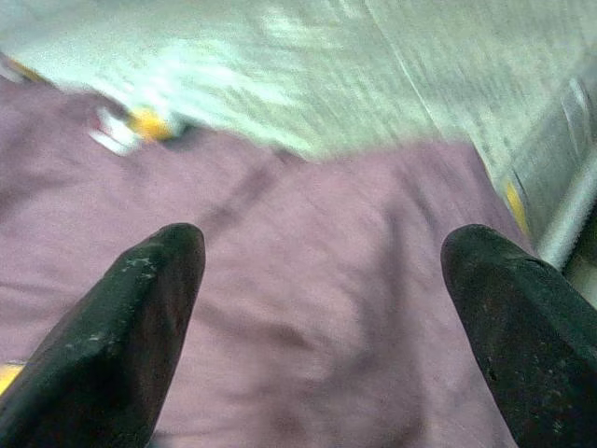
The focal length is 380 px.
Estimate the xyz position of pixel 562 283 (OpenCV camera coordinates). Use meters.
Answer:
(0.049, 0.011, 0.070)

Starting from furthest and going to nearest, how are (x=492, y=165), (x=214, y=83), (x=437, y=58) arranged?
1. (x=214, y=83)
2. (x=437, y=58)
3. (x=492, y=165)

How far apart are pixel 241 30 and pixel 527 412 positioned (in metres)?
0.641

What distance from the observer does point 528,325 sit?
0.223ft

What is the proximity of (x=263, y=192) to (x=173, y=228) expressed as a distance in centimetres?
13.7

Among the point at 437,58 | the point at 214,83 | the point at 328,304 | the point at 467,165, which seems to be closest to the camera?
the point at 328,304

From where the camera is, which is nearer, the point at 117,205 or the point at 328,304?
the point at 328,304

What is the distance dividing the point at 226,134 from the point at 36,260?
6.40 inches

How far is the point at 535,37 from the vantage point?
37.0cm

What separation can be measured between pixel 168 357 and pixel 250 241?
0.117 m

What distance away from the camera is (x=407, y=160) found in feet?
0.587

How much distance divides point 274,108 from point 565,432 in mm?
359

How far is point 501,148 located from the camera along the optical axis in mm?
265

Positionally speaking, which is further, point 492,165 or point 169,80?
point 169,80

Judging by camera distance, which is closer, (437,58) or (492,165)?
(492,165)

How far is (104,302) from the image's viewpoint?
6.3 centimetres

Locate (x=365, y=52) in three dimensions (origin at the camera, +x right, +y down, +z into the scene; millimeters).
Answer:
(73, -195, 433)

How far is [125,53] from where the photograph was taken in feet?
2.151

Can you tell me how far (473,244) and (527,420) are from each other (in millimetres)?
38

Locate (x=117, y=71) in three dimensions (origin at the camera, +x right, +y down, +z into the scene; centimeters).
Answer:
(-28.7, -23.6, 58.9)

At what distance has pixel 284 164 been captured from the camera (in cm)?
24.5

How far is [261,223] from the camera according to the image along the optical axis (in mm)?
199

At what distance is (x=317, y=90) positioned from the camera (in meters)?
0.391
